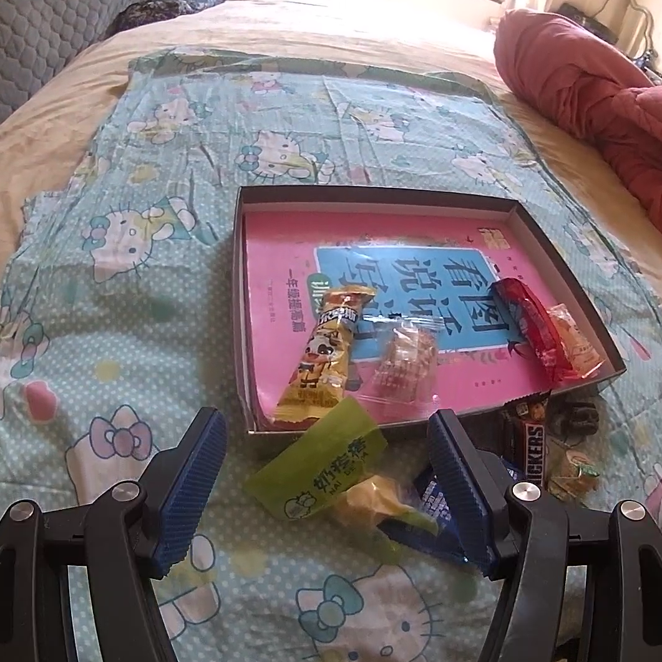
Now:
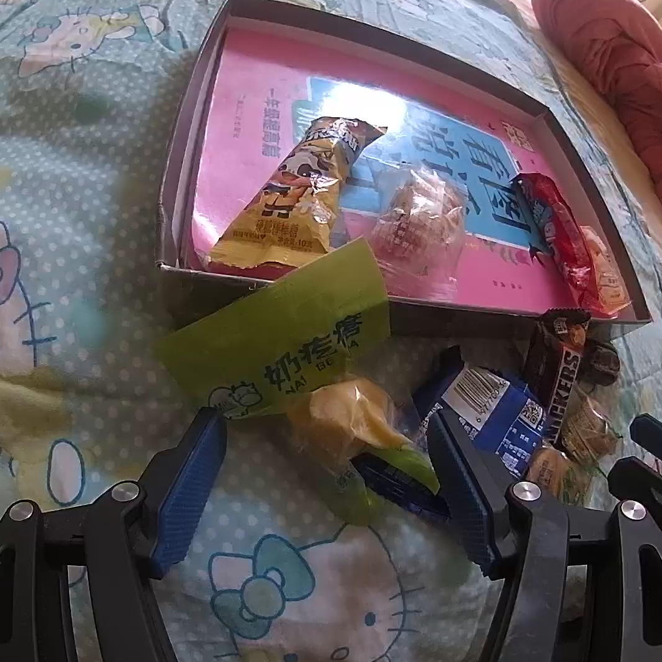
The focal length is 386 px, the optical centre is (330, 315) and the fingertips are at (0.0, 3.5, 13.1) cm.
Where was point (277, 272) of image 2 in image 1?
[314, 423]
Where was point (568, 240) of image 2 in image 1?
[537, 330]
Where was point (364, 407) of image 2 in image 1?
[379, 494]
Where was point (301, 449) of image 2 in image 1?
[346, 524]
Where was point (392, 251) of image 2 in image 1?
[386, 391]
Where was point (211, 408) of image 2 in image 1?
[288, 514]
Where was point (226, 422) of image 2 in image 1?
[299, 519]
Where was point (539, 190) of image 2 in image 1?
[510, 292]
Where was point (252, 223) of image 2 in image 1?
[295, 393]
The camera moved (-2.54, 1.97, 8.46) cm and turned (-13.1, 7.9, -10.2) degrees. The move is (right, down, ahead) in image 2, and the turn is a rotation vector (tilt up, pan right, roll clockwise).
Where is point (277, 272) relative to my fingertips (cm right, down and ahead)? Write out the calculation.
Same point in image 1: (314, 423)
Lens distortion: too large to triangulate
Depth ≈ 12.1 cm
Right of the camera = (x - centre x) * depth / focal length = (277 - 330) * 12.1 / 386 = -1.7 cm
Down from the camera = (y - centre y) * depth / focal length = (272 - 315) * 12.1 / 386 = -1.3 cm
Offset = (right, down, depth) - fingertips = (-1.7, -1.3, 12.1) - (0.0, 3.5, 13.1) = (-1.7, -4.8, -1.0) cm
Between the fingers? no
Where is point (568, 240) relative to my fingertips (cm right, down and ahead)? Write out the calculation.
Same point in image 1: (537, 330)
Lens distortion: too large to triangulate
Depth ≈ 20.9 cm
Right of the camera ≈ 15.2 cm
Down from the camera ≈ -4.8 cm
Offset = (right, down, depth) - fingertips = (15.2, -4.8, 20.9) - (0.0, 3.5, 13.1) = (15.2, -8.3, 7.8) cm
Between the fingers? no
